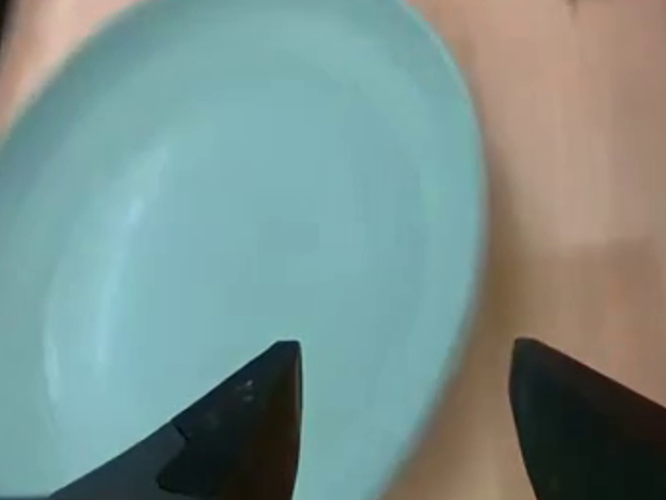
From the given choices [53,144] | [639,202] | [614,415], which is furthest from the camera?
[53,144]

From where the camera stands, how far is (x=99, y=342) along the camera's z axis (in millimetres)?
266

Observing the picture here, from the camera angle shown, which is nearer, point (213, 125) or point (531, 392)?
point (531, 392)

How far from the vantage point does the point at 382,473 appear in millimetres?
160

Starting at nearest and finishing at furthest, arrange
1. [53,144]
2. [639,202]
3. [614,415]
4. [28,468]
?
[614,415], [639,202], [28,468], [53,144]

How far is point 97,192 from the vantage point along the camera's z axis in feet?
0.971

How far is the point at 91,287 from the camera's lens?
28.0 cm

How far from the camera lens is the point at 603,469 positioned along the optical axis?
74 millimetres

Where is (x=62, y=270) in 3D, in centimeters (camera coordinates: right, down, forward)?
(-12.3, 0.9, 28.9)

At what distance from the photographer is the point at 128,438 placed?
23.8 cm

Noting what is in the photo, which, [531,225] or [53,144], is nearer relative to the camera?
[531,225]

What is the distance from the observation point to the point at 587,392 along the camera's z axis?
0.081m

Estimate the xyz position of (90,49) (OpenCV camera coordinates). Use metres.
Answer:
(-0.110, -0.090, 0.288)

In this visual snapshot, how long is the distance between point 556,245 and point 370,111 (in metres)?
0.088

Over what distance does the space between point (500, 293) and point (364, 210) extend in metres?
0.059

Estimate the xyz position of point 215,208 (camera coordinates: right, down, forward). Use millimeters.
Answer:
(-48, -17, 261)

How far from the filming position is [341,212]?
22.9 cm

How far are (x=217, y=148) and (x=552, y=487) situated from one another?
216 mm

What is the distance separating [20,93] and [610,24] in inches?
12.68

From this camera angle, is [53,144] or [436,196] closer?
[436,196]

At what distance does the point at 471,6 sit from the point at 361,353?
0.135m

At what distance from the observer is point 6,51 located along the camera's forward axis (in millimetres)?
399
